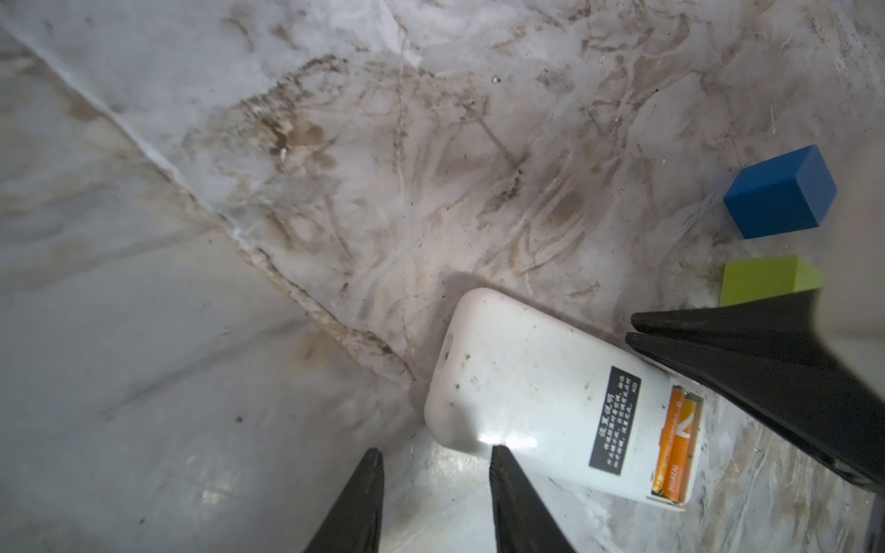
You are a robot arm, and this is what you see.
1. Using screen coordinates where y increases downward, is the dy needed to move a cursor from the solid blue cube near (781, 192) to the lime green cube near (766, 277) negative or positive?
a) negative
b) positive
b
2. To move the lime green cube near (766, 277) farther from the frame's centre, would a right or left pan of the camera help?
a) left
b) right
a
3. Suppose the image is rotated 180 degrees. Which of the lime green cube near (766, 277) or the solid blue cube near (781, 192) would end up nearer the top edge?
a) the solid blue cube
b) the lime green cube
b
